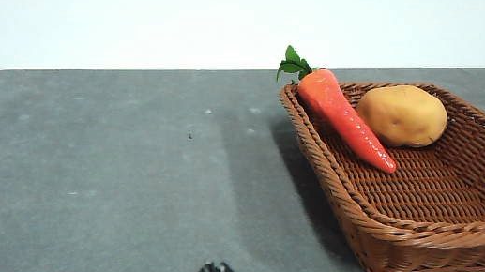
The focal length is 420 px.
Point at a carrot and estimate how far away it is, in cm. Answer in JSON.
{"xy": [318, 89], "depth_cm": 44.5}
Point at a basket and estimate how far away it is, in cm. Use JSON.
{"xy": [400, 233], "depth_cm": 25.0}
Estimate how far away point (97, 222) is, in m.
0.353
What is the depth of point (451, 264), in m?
0.287
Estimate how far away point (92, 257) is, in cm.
31.8
